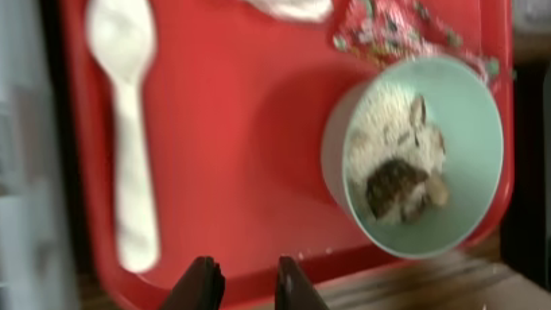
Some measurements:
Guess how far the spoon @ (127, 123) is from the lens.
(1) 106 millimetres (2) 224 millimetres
2
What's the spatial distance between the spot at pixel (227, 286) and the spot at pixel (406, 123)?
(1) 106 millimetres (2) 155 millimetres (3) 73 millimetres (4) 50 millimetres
2
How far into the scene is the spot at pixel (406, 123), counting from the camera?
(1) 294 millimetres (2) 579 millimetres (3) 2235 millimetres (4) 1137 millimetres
1
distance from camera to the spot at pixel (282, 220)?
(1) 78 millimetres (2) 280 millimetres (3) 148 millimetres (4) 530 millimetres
2
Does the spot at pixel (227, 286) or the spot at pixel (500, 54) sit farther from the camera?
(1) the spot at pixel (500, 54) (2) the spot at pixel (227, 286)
1
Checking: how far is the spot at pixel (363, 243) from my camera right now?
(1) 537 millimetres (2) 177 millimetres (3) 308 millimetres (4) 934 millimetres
3
